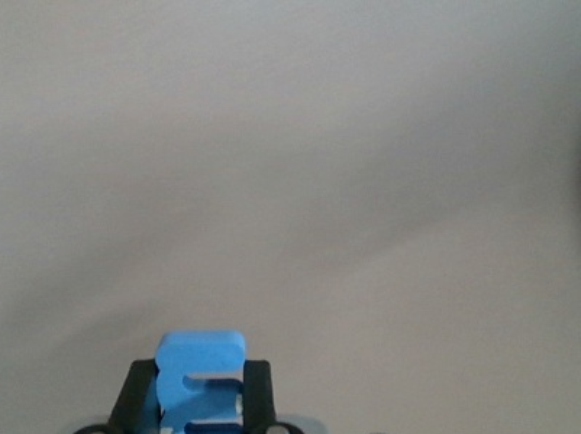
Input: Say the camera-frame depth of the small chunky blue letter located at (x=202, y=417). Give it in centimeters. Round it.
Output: 15 cm
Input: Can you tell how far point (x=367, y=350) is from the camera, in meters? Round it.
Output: 0.27 m
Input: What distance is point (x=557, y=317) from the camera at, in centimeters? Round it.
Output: 28 cm
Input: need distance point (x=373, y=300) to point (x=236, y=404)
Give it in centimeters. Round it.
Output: 12 cm
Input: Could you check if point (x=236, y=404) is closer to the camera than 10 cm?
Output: No
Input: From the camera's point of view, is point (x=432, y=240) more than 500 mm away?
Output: No
